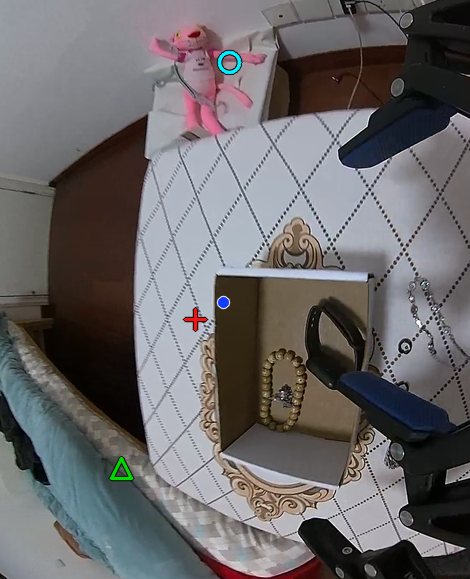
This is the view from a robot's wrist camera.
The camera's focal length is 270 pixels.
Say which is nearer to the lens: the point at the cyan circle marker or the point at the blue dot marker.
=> The point at the blue dot marker.
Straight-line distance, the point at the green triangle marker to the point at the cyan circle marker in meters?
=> 1.048 m.
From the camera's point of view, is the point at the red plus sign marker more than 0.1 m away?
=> Yep.
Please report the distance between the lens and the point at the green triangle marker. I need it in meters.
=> 0.467 m.
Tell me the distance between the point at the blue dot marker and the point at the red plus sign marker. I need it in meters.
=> 0.107 m.
